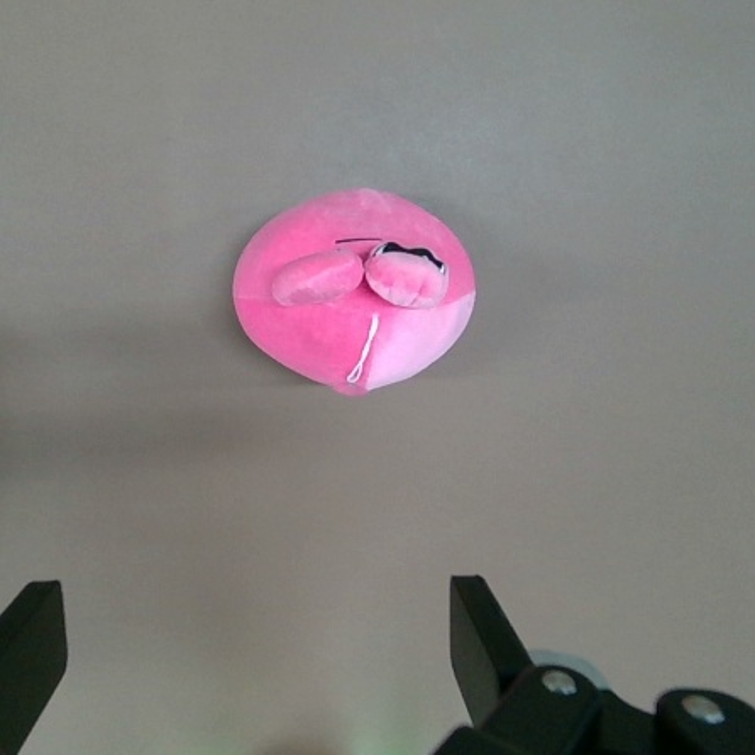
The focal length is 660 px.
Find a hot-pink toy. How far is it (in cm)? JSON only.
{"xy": [356, 281], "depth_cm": 41.9}
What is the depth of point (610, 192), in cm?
57.1
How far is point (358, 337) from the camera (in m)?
0.458
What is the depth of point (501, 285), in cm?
58.9
